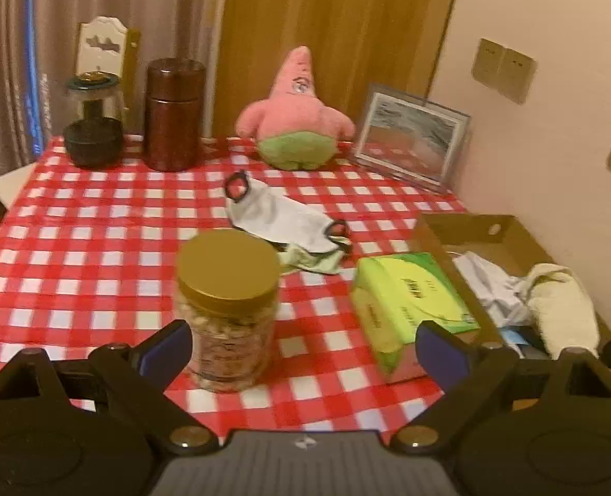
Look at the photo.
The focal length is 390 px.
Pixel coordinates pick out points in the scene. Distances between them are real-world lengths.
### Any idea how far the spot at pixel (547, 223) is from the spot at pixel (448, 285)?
28.4 centimeters

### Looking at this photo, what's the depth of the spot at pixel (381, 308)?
40.0 centimeters

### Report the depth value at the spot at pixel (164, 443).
5.8 centimeters

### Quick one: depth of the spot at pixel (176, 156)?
66.8 centimeters

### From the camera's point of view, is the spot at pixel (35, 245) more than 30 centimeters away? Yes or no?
yes

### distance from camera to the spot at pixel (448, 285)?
42.7 centimeters

